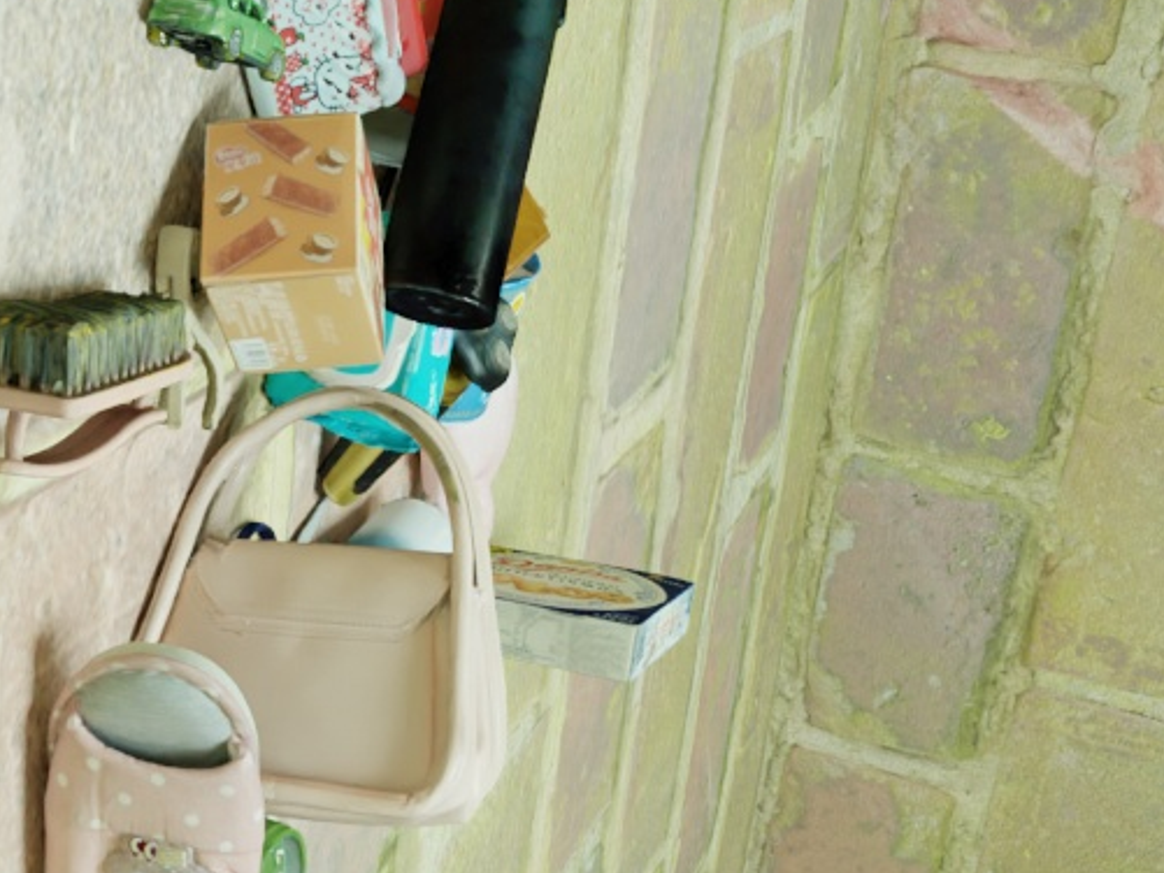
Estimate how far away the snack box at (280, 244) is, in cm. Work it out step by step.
Edges: (295, 116), (295, 371)
Actual span parallel to the image plane: about 12.7 cm
Apparent span = 371 - 116 = 255 px
Focal length: about 2130 px
Depth = focal length * actual span / apparent span = 2130 * 12.7 / 255 = 106.1 cm
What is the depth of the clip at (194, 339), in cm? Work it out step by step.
Edges: (178, 224), (177, 427)
Actual span parallel to the image plane: about 9.9 cm
Apparent span = sqrt((178 - 177)^2 + (427 - 224)^2) = 203 px
Depth = focal length * actual span / apparent span = 2130 * 9.9 / 203 = 103.9 cm
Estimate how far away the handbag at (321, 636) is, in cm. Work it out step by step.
Edges: (332, 387), (329, 823)
Actual span parallel to the image plane: about 23.0 cm
Apparent span = sqrt((332 - 329)^2 + (823 - 387)^2) = 436 px
Depth = focal length * actual span / apparent span = 2130 * 23.0 / 436 = 112.4 cm
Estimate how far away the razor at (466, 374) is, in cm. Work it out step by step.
Edges: (319, 491), (518, 329)
Actual span parallel to the image plane: about 15.4 cm
Apparent span = sqrt((518 - 319)^2 + (491 - 329)^2) = 257 px
Depth = focal length * actual span / apparent span = 2130 * 15.4 / 257 = 127.6 cm
